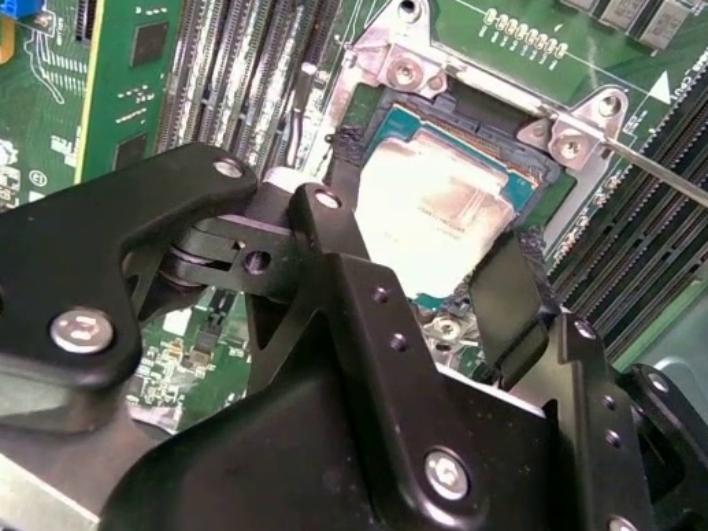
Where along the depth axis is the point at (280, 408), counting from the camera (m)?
Its depth is about 0.069 m.
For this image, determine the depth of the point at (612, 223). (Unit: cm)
15.0 cm from the camera.
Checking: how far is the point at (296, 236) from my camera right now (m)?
Somewhere near 0.109 m.
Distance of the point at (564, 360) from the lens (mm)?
The point at (564, 360) sits about 102 mm away.
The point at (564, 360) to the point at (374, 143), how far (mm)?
72 mm or so.
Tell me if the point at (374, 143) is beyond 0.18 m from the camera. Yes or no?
no
